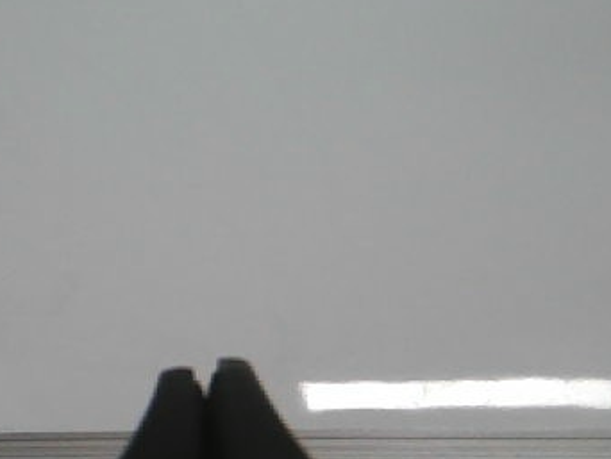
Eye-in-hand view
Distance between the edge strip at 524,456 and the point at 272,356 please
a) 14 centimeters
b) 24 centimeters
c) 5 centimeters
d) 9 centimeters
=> d
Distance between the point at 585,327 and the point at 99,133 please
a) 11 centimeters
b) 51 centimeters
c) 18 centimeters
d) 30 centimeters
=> c
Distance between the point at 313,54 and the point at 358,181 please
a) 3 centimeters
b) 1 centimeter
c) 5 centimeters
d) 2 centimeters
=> c
